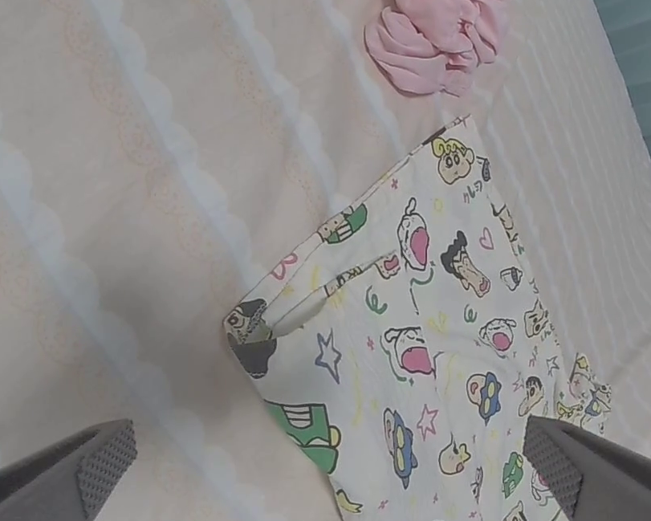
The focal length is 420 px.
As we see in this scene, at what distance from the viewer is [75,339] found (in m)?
0.163

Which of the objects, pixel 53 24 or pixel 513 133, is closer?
pixel 53 24

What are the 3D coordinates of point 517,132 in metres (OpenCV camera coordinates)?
(0.221, -0.145, 0.438)

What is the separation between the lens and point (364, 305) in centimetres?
25.8

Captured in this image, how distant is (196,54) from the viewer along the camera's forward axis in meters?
0.203

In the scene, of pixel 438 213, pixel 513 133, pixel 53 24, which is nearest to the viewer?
pixel 53 24

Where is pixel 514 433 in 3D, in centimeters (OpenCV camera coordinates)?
(19.3, 17.9, 39.0)

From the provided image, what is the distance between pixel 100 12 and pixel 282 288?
174 mm

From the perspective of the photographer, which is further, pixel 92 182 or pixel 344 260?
pixel 344 260

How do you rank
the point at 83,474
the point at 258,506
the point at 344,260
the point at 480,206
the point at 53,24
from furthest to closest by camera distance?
the point at 480,206 → the point at 344,260 → the point at 258,506 → the point at 53,24 → the point at 83,474

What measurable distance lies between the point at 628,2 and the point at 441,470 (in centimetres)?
152.9

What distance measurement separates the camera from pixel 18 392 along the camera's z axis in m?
0.148

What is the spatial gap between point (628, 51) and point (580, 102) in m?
0.880

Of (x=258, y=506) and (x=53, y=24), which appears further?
(x=258, y=506)

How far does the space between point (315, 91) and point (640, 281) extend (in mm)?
887

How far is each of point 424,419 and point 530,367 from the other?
19.1 cm

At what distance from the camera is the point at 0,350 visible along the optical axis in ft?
0.473

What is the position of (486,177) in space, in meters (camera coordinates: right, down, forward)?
(0.145, -0.074, 0.356)

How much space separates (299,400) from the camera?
19.4cm

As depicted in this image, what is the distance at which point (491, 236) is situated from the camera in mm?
367

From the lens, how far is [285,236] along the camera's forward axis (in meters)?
0.234

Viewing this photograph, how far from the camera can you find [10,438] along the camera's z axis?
0.474 ft

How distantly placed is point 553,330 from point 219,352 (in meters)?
0.384
